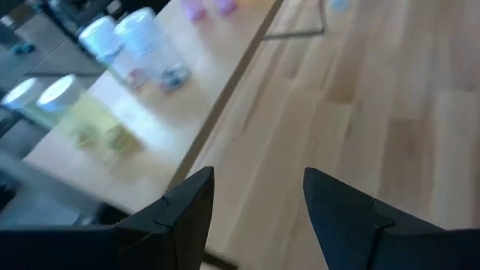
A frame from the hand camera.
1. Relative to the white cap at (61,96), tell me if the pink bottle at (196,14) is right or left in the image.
right
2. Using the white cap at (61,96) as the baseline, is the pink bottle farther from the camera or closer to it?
farther
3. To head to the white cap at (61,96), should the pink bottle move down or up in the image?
down
